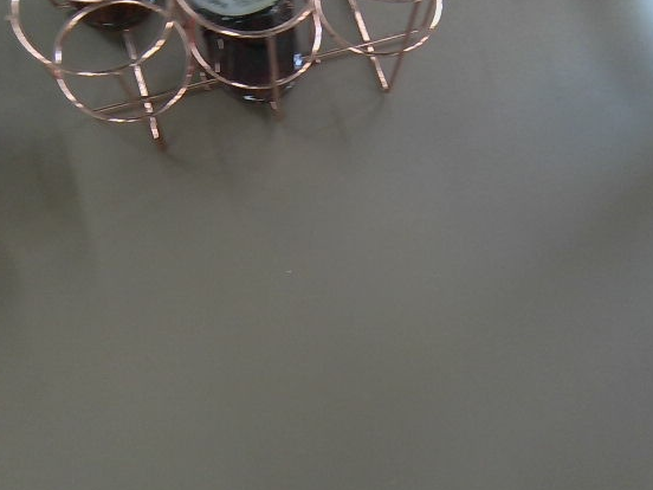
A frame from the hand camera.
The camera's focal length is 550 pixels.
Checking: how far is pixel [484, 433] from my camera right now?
39 centimetres
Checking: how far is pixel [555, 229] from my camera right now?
42 centimetres
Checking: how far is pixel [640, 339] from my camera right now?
41 centimetres
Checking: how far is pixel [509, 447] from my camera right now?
39 centimetres
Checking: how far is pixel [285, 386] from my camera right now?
38 centimetres
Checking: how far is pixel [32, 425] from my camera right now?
36 centimetres
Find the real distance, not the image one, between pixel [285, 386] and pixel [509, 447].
16 centimetres
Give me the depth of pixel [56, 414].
36 centimetres
